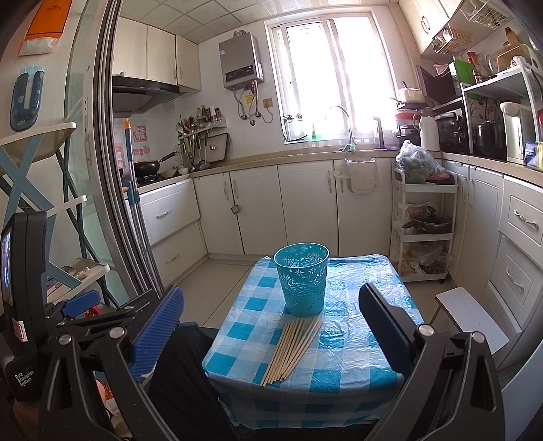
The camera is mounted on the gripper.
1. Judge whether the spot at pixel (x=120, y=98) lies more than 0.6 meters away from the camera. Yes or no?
Yes.
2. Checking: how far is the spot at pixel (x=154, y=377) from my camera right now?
0.29 meters.
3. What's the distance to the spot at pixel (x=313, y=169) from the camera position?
1.32 meters.
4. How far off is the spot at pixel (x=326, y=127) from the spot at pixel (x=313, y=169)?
0.68 meters.
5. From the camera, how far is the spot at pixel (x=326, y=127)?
1.73 meters.
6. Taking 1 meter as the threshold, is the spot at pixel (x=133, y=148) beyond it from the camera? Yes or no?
Yes.
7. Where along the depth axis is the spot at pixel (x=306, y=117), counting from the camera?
1.76 meters.
